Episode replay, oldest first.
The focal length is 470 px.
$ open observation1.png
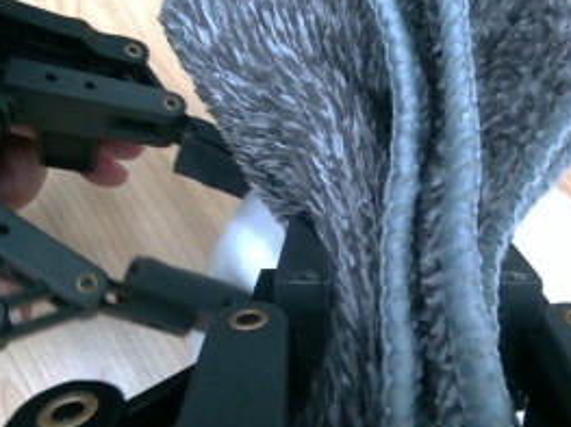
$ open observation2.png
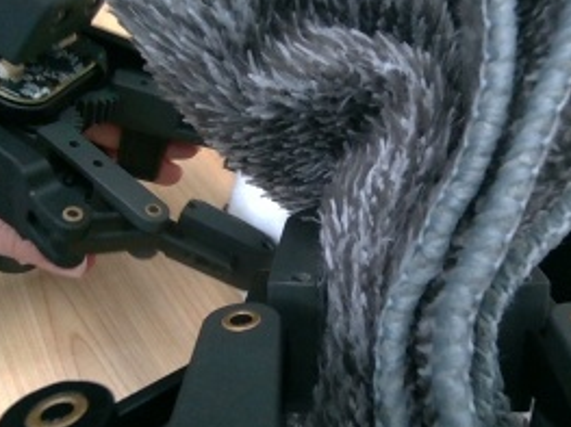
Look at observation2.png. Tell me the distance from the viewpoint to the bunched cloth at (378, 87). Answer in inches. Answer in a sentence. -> I'd say 2.9 inches.
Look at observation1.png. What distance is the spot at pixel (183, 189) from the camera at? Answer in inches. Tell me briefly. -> Depth: 9.9 inches.
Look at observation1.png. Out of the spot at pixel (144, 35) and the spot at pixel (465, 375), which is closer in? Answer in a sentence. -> The spot at pixel (465, 375) is in front.
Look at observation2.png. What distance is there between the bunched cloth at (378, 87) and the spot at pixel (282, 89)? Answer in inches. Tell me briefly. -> approx 0.6 inches
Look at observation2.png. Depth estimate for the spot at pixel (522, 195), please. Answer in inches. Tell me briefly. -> 2.3 inches from the camera.
